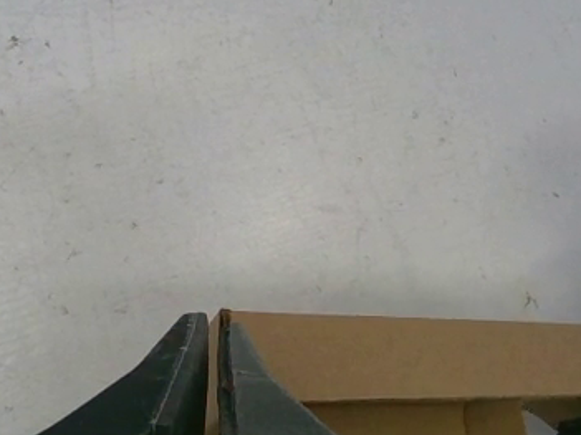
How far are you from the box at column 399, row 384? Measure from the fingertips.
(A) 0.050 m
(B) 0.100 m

A

